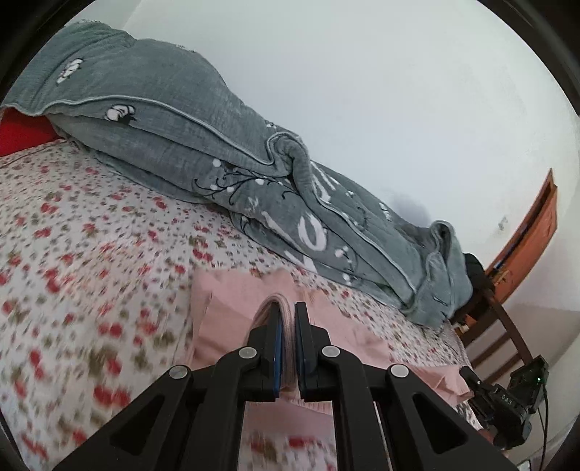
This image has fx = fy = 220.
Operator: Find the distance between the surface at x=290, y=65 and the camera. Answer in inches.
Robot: 21.9 inches or so.
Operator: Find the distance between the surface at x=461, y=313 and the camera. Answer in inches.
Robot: 30.1 inches or so.
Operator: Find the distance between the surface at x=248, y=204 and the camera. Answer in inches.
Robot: 18.1 inches or so.
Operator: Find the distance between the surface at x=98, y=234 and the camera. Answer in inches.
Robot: 10.1 inches or so.
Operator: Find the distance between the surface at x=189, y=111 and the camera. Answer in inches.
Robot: 13.5 inches or so.
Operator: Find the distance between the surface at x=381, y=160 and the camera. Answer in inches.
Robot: 30.2 inches or so.
